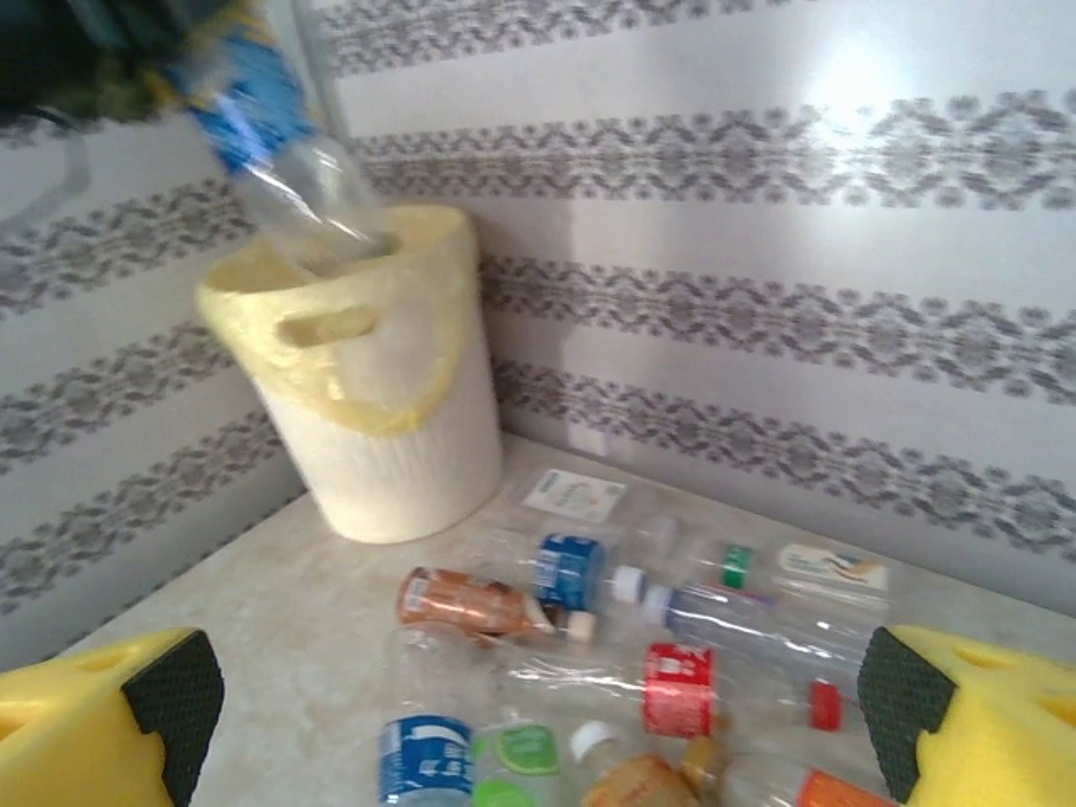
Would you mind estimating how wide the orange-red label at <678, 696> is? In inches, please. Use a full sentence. Side to side, the width of the orange-red label at <678, 696> is about 1.8 in.
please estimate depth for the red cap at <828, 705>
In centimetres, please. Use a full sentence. The red cap at <828, 705> appears at a camera distance of 42.7 cm.
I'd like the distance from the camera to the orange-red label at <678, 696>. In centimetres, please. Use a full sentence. The range from the camera to the orange-red label at <678, 696> is 43.9 cm.
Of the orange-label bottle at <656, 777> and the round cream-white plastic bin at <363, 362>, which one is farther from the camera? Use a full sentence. Of the round cream-white plastic bin at <363, 362> and the orange-label bottle at <656, 777>, the one sitting further away is the round cream-white plastic bin.
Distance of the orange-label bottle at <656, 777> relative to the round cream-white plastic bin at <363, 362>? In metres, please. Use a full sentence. The distance separating the round cream-white plastic bin at <363, 362> and the orange-label bottle at <656, 777> is roughly 0.386 m.
